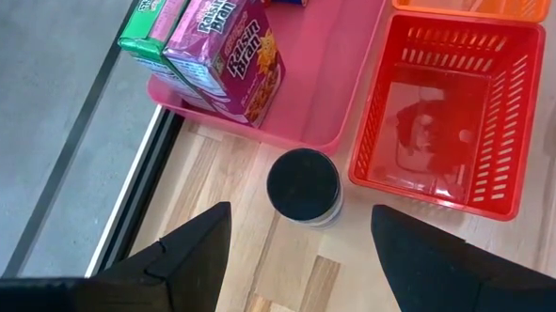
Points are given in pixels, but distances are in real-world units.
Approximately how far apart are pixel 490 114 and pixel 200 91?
9.84 inches

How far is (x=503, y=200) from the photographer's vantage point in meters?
0.212

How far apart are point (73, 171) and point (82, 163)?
0.180 feet

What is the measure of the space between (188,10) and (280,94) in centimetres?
13.3

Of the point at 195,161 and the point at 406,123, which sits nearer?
the point at 406,123

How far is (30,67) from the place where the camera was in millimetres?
1593

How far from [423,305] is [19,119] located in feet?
6.506

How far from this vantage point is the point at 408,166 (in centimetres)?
27.6

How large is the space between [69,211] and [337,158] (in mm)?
1405

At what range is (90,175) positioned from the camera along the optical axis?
131.8 cm

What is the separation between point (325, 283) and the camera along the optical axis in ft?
0.874

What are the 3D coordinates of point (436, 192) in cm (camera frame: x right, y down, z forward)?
(13.9, 3.2, 26.5)

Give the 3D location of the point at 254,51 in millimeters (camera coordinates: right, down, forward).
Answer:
(-20, -87, 253)

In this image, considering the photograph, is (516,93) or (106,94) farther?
(106,94)

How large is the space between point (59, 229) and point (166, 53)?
1.424 metres

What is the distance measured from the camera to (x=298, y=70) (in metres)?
0.327

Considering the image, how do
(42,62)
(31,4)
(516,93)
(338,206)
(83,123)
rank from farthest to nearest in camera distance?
1. (31,4)
2. (42,62)
3. (83,123)
4. (516,93)
5. (338,206)

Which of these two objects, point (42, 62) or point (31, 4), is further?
point (31, 4)

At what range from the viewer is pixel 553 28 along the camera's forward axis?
28.3 centimetres

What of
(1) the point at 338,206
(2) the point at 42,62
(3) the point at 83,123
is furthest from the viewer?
(2) the point at 42,62

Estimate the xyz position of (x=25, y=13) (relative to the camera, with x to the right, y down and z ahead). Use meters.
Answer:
(-1.436, -0.811, 1.719)

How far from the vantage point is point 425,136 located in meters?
0.281

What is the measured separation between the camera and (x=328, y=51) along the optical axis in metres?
0.327
